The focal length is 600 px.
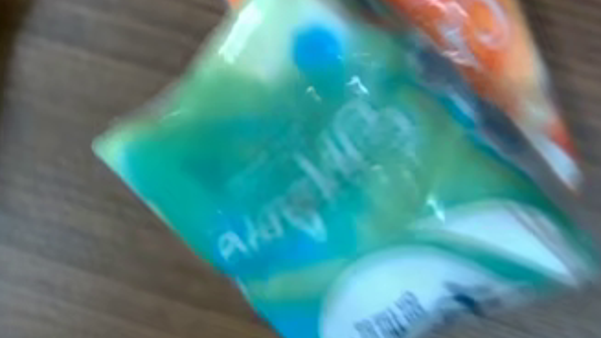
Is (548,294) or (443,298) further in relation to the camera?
(548,294)

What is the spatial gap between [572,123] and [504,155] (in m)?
0.062

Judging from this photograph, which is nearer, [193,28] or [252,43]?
[252,43]

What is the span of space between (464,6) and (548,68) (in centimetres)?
3.8

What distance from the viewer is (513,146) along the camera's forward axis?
0.101 metres

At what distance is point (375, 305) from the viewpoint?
0.329 ft

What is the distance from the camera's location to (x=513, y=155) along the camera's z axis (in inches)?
3.89

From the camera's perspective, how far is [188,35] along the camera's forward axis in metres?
0.147

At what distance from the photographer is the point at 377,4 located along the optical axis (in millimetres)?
106

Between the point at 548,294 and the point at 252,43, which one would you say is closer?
the point at 252,43

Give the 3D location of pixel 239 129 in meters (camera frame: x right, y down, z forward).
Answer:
(-0.010, -0.006, 0.097)

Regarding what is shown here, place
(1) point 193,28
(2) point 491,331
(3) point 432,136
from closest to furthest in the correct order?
(3) point 432,136 < (1) point 193,28 < (2) point 491,331

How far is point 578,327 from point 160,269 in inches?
4.54

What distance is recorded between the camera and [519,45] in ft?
0.402

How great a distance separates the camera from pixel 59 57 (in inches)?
5.90

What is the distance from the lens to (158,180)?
0.328 feet

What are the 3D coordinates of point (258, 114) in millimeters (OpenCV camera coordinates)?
(-7, -9, 97)

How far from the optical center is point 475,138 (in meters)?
0.096

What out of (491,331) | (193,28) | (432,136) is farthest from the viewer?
(491,331)

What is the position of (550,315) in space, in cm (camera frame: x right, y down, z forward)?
(6.6, 3.9, 16.6)

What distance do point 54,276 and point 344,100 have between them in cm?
11.9

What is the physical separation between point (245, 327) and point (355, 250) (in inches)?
3.38

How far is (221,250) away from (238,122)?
0.91 inches
